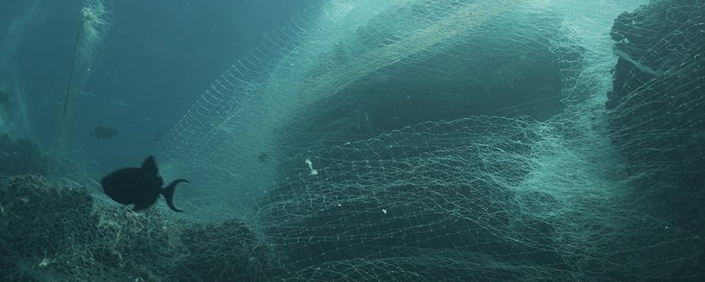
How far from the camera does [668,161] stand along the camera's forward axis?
5.19 m

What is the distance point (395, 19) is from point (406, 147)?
6.99 feet

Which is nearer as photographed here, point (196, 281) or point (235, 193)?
point (196, 281)

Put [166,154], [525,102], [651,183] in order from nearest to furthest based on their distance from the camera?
[651,183] < [525,102] < [166,154]

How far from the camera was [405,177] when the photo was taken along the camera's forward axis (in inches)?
224

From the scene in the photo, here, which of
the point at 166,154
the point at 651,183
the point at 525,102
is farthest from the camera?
the point at 166,154

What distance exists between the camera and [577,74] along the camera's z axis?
671cm

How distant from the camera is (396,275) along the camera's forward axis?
17.7 feet

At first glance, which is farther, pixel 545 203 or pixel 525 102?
pixel 525 102

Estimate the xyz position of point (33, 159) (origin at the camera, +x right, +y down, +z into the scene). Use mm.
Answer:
(-8457, 495, 12301)

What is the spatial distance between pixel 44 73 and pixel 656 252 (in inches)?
754

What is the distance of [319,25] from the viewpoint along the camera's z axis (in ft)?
26.4

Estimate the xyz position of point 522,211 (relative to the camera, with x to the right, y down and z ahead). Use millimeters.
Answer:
(1784, 757, 5577)

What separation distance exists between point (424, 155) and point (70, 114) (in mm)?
19623

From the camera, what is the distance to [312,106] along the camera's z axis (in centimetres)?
761

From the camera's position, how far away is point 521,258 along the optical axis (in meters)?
5.70

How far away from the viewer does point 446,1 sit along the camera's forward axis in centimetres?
710

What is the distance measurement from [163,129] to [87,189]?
1565 centimetres

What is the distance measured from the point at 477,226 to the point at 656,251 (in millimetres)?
1662

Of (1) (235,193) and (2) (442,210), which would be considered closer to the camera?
(2) (442,210)

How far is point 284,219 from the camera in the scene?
6459mm

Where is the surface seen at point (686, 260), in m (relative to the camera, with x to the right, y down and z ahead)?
(3.00, 1.09, 4.93)

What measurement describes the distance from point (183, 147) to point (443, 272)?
464cm
